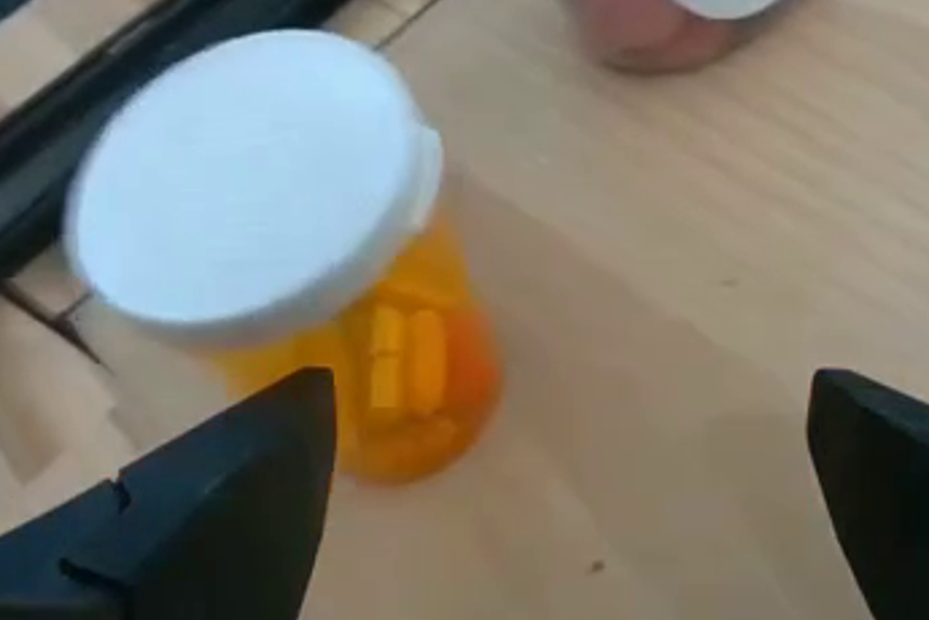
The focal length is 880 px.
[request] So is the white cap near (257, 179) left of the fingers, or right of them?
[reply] Left!
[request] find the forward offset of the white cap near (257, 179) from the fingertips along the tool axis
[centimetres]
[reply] 1.0 centimeters.
